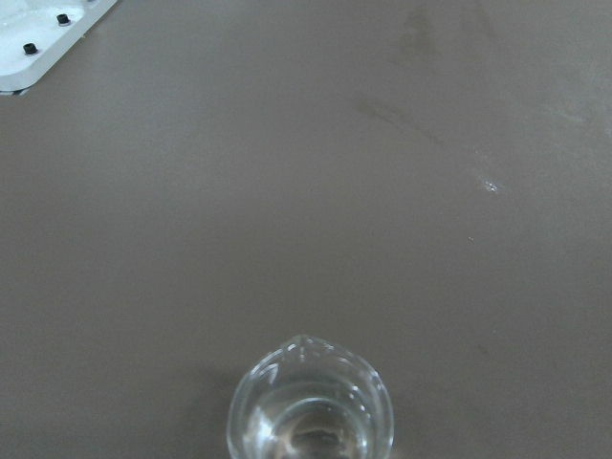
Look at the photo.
Point (14, 391) sits 8.1 inches from the camera.
Point (331, 296) sits 9.2 inches from the camera.
Point (193, 137) sits 13.0 inches from the camera.
Point (293, 311) sits 9.0 inches from the camera.
